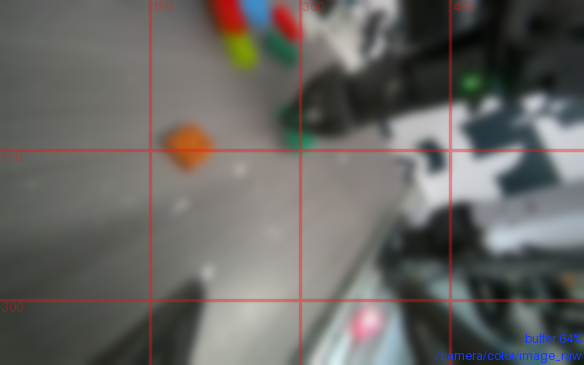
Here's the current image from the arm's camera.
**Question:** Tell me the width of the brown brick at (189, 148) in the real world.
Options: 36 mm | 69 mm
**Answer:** 36 mm

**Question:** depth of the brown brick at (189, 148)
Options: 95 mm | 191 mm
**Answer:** 191 mm

